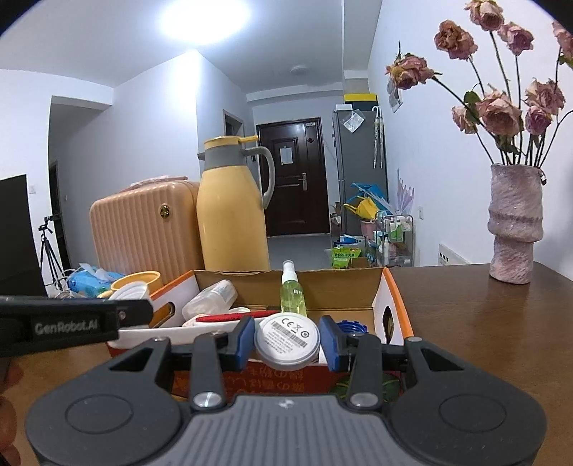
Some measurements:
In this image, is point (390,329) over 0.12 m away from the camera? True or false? true
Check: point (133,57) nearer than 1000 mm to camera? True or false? false
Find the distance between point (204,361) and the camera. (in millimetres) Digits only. 75
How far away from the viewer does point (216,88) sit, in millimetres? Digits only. 2912
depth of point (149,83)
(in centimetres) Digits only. 241.8
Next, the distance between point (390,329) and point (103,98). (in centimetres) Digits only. 398.1
